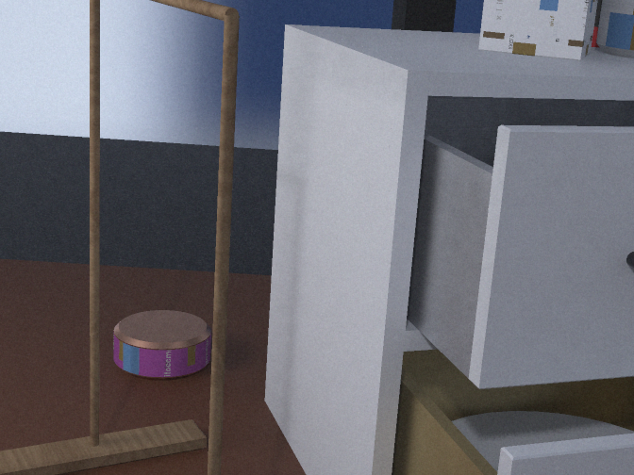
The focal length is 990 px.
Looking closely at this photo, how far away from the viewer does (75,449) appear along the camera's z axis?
0.71 meters

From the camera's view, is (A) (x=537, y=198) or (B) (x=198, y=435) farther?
(B) (x=198, y=435)

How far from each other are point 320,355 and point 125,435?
0.548 ft

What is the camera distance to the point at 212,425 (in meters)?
0.48

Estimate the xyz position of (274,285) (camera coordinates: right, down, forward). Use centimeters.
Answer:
(-3.4, 3.8, 79.4)

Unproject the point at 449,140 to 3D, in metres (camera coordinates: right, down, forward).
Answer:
(0.097, -0.071, 0.724)

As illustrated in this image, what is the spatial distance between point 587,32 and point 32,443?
49.2cm

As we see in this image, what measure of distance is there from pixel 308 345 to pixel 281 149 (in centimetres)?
15.6

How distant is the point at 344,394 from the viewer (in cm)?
63.3

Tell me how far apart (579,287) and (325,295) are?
8.45 inches

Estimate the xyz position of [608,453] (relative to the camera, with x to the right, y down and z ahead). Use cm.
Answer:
(14.1, 10.5, 47.9)

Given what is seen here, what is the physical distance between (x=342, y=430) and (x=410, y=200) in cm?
17.6

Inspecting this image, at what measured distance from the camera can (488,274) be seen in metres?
0.48

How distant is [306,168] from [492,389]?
223mm

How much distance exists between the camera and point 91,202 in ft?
2.19

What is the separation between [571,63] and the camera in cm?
61.8

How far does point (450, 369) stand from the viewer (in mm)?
735

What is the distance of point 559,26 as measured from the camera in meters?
0.64

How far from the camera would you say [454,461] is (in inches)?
20.82
